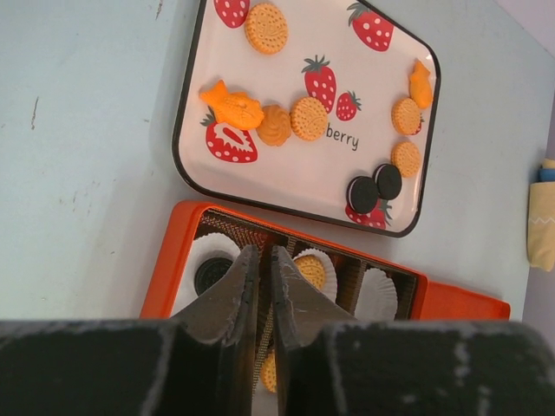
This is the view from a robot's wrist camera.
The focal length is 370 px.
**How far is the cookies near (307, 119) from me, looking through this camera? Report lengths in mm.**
402

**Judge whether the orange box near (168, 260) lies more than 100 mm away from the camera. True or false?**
True.

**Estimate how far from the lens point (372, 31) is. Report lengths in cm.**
46.3

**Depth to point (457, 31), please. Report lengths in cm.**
56.7

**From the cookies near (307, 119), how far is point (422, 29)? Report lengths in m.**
0.258

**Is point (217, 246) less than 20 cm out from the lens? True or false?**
False.

